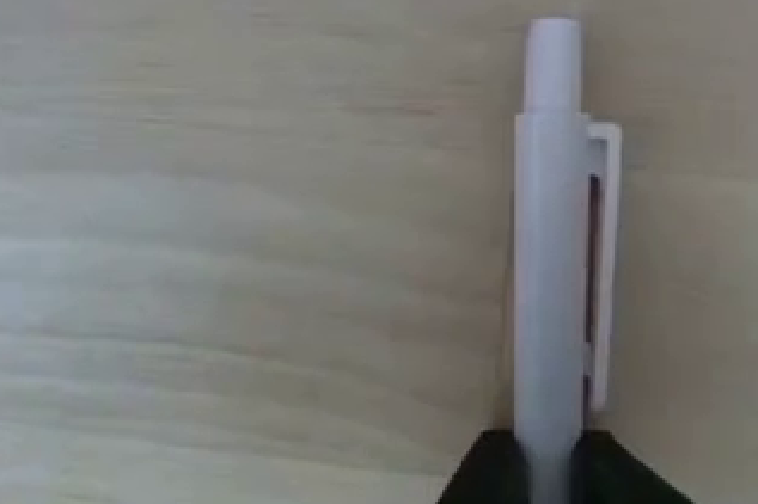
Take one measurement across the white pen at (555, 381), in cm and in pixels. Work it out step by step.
Real size ≈ 1.2 cm
Opposite edges: (516, 381), (607, 382)
Apparent size = √((607 - 516)² + (382 - 381)²) = 91 px
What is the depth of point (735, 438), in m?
0.101
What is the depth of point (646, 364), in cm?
10.0
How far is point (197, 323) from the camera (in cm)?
10.3
